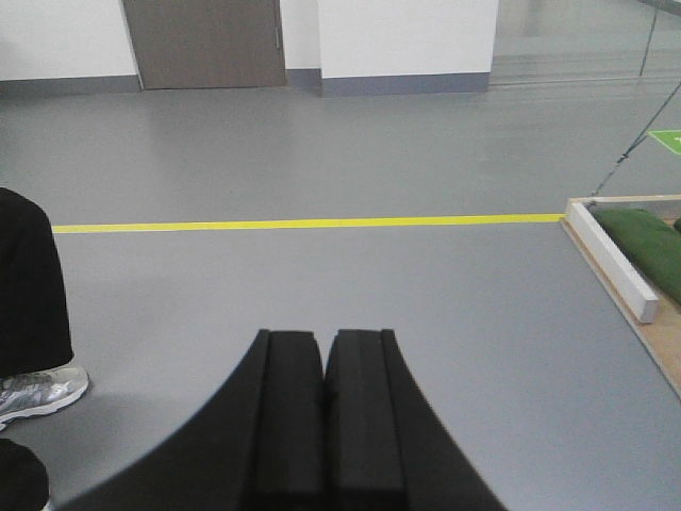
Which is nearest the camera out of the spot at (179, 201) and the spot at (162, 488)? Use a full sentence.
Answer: Comparing the spot at (179, 201) with the spot at (162, 488), the nearer to the camera is the spot at (162, 488).
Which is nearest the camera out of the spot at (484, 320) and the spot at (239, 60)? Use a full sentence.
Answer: Comparing the spot at (484, 320) with the spot at (239, 60), the nearer to the camera is the spot at (484, 320).
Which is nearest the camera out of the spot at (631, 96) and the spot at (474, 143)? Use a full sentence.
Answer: Comparing the spot at (631, 96) with the spot at (474, 143), the nearer to the camera is the spot at (474, 143).
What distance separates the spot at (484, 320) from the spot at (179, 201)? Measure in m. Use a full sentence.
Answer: The distance separating the spot at (484, 320) and the spot at (179, 201) is roughly 1.25 meters.
